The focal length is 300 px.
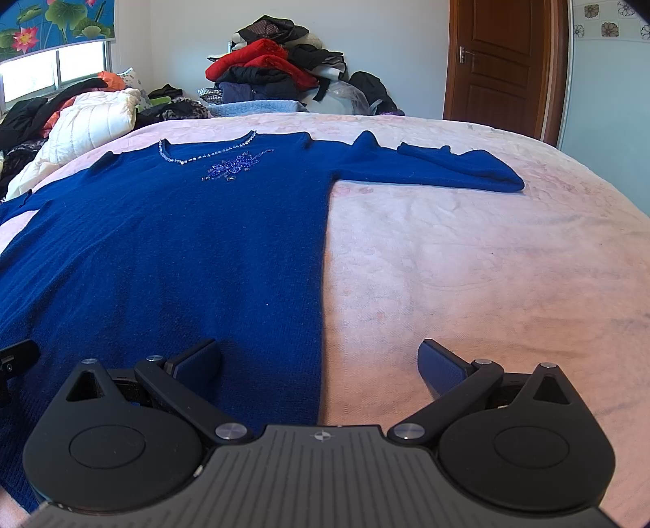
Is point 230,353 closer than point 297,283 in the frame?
Yes

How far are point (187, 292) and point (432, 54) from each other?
238.0cm

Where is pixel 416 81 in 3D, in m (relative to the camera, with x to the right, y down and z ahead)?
(0.695, -1.402, 1.836)

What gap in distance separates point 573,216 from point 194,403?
0.407 meters

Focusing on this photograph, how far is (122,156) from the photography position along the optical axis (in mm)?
438

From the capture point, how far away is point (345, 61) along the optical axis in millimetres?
1819

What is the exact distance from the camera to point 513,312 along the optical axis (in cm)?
15.9

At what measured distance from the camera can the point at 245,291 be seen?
160mm

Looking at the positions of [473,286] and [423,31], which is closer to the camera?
[473,286]

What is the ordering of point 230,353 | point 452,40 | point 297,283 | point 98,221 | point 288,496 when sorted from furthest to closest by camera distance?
point 452,40 → point 98,221 → point 297,283 → point 230,353 → point 288,496

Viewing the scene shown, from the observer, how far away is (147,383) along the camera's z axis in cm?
7.0

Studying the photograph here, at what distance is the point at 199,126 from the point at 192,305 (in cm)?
60.2

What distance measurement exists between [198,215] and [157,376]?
0.182m

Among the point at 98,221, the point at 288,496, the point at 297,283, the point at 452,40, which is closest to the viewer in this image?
the point at 288,496

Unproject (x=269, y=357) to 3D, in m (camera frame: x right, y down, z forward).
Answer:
(-0.023, 0.037, 0.127)

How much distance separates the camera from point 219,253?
18.8 cm

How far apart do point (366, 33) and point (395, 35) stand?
8.35 inches

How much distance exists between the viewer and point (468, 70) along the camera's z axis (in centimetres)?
165.9

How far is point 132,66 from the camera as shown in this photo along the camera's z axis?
1.791 meters

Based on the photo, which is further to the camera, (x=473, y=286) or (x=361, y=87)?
(x=361, y=87)

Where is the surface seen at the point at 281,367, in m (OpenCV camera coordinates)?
(-0.017, 0.040, 0.124)

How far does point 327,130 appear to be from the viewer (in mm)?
508

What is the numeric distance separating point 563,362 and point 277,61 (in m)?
1.811
